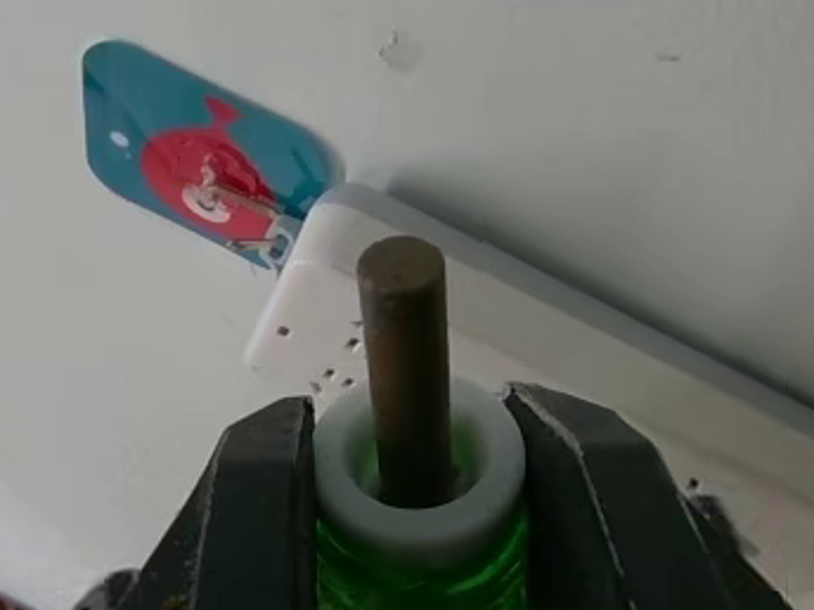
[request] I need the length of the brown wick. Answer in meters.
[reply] 0.025 m
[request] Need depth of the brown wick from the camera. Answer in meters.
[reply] 0.079 m
